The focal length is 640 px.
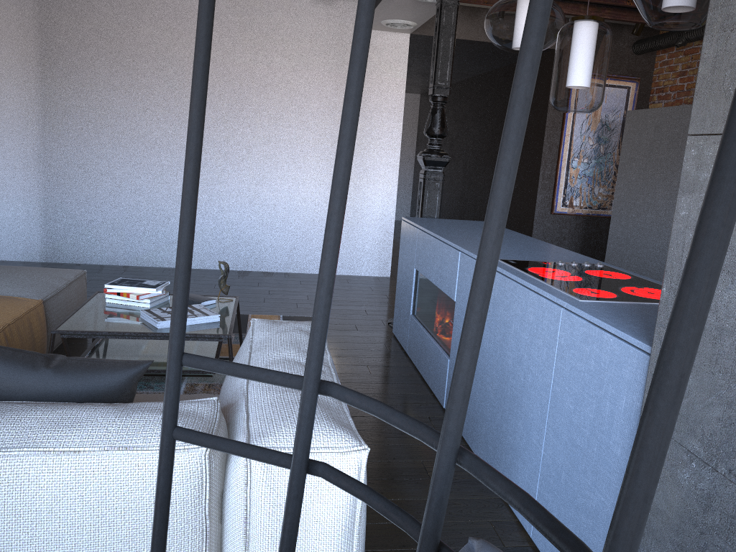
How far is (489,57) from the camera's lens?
23.9ft

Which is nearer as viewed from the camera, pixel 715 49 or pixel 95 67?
pixel 715 49

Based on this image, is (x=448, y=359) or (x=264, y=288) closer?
(x=448, y=359)

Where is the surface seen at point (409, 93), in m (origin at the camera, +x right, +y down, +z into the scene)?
(0.78, -3.53, 12.04)

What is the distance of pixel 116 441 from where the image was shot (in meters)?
1.29

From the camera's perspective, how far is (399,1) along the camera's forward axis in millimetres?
4908

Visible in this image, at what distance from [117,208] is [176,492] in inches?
210

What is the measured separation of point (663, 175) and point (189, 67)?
14.2ft

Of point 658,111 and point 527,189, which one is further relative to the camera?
point 527,189

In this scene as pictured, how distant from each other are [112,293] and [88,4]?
148 inches

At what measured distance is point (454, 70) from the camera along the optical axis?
849 centimetres

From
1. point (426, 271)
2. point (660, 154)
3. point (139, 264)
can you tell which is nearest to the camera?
point (426, 271)

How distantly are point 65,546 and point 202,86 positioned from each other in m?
1.13

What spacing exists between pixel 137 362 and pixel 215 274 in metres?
4.60

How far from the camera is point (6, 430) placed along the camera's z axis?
1.29 metres

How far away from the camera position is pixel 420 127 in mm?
12035

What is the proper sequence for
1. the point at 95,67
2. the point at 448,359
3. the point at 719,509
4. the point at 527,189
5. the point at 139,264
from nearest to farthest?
the point at 719,509 → the point at 448,359 → the point at 95,67 → the point at 139,264 → the point at 527,189

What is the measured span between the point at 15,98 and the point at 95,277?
5.93ft

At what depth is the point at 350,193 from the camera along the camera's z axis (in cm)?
642

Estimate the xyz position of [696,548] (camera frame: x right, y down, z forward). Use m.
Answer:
(0.69, 0.56, 1.34)

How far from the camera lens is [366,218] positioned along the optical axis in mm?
6500

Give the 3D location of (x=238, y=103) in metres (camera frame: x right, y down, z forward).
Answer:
(-1.23, -1.68, 6.09)

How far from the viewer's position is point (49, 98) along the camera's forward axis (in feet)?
19.1
